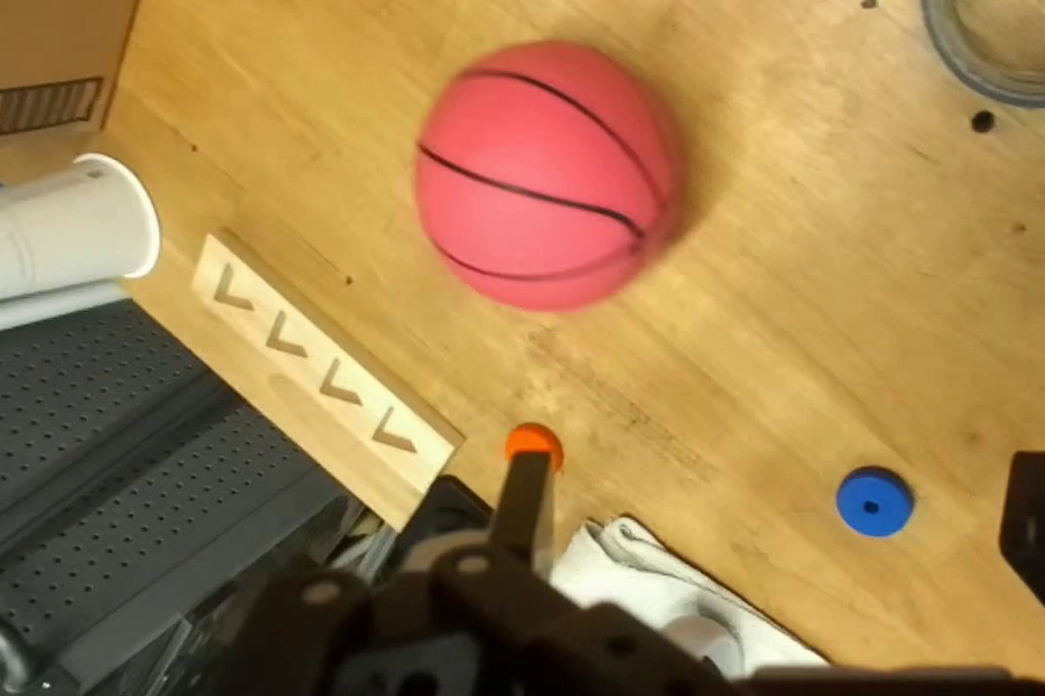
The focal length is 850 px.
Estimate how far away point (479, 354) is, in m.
0.518
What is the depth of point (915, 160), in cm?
37.8
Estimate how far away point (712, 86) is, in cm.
40.0
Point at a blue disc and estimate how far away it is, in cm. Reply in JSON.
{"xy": [873, 500], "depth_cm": 44.1}
